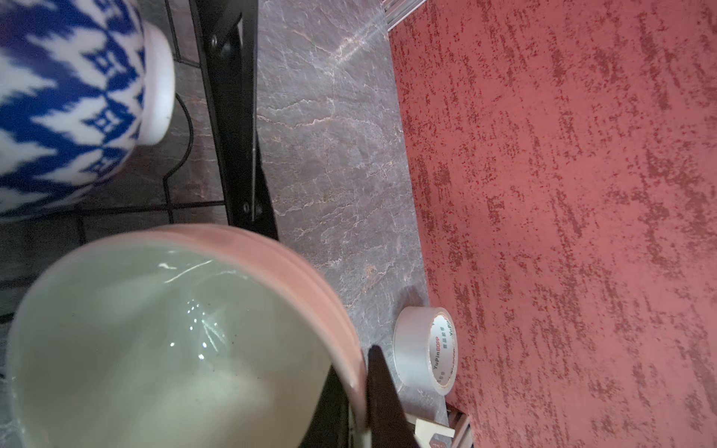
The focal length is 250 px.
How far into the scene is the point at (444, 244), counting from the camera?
About 18.1 inches.
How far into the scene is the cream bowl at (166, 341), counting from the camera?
About 4.2 inches.
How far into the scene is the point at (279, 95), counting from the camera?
About 9.8 inches.
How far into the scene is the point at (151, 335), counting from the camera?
About 4.1 inches.
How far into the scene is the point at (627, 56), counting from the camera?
About 12.2 inches.
